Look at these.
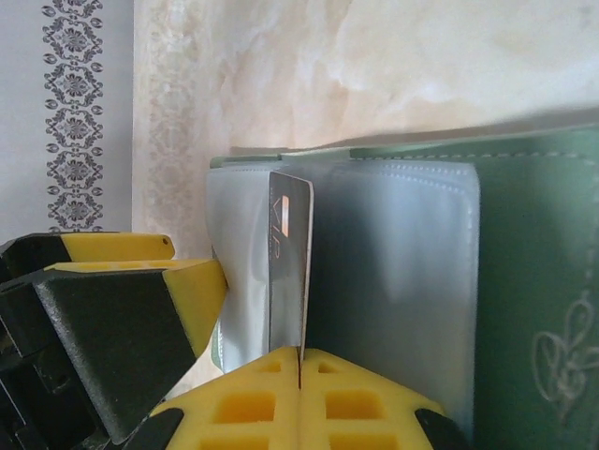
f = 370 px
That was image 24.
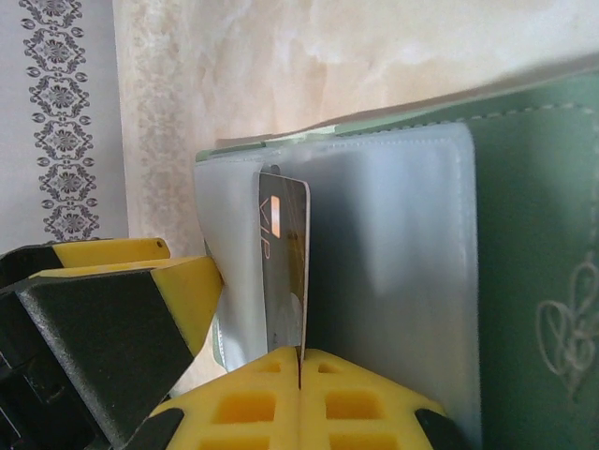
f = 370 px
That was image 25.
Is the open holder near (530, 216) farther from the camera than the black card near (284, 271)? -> nope
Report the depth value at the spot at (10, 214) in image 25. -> 50.0 cm
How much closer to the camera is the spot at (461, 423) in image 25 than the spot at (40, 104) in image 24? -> 43.2 cm
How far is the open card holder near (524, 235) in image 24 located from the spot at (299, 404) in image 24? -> 4.9 cm
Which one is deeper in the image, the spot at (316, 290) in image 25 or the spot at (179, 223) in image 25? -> the spot at (179, 223) in image 25
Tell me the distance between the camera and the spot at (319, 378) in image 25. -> 7.4 cm
